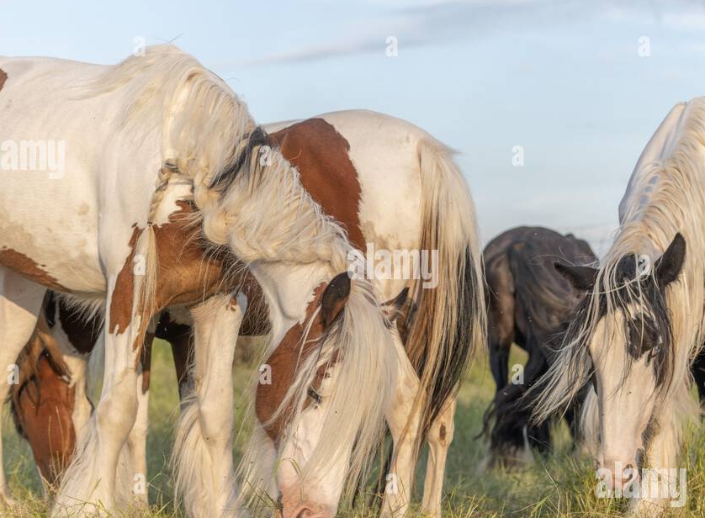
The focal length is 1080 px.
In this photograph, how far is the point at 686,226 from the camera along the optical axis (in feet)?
16.7

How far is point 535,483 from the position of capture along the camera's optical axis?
21.5ft

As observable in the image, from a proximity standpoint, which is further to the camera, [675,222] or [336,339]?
[675,222]

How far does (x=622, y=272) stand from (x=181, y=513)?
2620 mm

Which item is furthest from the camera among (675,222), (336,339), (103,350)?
(103,350)

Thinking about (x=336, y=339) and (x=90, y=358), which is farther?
(x=90, y=358)

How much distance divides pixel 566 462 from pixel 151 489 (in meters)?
2.50

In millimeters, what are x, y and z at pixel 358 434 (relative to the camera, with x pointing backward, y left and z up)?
(-4319, -25, -707)

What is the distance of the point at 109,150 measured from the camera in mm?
5132

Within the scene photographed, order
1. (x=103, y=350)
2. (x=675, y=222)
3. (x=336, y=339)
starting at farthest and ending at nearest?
1. (x=103, y=350)
2. (x=675, y=222)
3. (x=336, y=339)

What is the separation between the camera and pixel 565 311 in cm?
815

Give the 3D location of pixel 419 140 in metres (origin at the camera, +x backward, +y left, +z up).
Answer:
(-5.61, -0.35, 0.61)

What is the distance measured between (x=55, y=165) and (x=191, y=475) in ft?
5.50

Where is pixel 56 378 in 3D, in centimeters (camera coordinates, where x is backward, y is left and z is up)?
(-645, 176, -71)

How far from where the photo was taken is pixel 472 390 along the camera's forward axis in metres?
12.3

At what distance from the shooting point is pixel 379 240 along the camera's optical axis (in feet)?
18.0

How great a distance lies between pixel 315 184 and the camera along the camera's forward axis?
5.55 metres

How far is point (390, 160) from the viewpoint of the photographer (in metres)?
5.55

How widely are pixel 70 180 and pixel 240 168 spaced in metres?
0.98

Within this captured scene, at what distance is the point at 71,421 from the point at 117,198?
76.6 inches

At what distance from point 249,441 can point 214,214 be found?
1.02 metres

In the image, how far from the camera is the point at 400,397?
5.56 m
